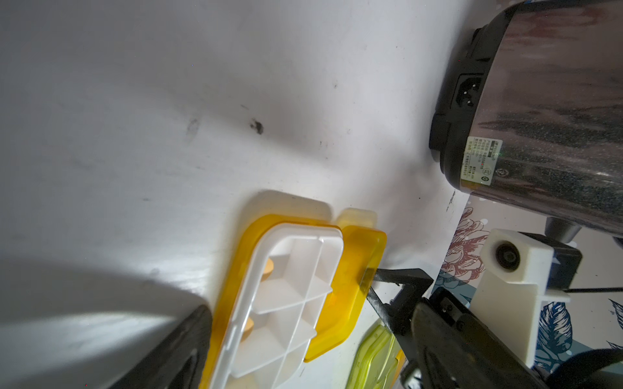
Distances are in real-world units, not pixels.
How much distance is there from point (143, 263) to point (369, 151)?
133 mm

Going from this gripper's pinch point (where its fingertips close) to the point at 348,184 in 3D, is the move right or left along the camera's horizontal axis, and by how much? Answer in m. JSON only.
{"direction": "right", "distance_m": 0.025}

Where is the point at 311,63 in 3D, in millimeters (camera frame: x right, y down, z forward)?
(1, -51, 94)

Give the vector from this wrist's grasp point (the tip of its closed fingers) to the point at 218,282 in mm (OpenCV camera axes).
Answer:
(-40, -13, 0)

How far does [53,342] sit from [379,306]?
8.66 inches

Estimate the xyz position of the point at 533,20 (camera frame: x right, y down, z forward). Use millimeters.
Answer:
(181, -129, 177)

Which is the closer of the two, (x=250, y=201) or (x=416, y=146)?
(x=250, y=201)

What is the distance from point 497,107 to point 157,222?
9.69 inches

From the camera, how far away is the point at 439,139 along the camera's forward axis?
234 millimetres

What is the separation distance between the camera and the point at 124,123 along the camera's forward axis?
2.25 inches

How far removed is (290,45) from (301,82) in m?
0.013

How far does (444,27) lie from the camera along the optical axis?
0.185 meters

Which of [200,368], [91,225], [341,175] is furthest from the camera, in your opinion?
[341,175]

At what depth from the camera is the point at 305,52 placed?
3.54 inches

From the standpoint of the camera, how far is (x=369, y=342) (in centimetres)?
29.0

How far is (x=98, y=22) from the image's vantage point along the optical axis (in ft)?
0.161

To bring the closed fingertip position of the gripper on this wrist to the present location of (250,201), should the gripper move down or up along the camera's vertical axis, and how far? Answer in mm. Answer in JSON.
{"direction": "up", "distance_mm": 46}

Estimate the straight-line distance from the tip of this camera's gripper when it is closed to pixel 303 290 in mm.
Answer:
21

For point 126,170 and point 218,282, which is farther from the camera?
point 218,282

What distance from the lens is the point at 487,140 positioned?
192mm

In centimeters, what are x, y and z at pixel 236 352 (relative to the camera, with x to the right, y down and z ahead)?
(-3.3, 6.9, 9.9)

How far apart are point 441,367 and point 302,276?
0.066 metres

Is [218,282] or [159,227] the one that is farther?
[218,282]

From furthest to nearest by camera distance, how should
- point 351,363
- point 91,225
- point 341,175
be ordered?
point 351,363, point 341,175, point 91,225

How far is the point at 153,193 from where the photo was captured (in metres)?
0.067

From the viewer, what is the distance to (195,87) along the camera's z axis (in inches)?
2.60
